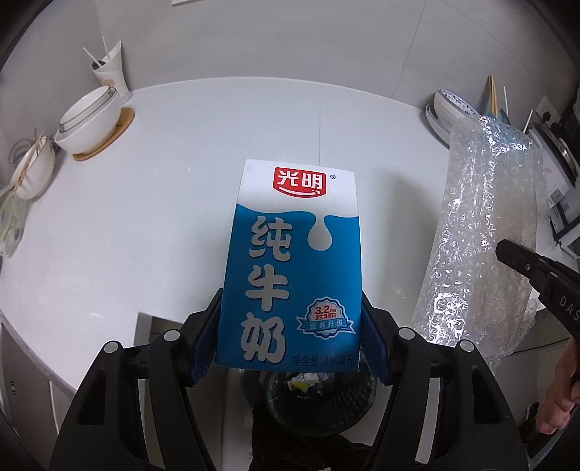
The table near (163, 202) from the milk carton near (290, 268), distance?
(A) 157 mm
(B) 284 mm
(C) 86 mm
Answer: A
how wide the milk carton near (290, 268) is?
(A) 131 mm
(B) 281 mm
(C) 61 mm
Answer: C
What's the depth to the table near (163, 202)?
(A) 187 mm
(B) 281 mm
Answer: A
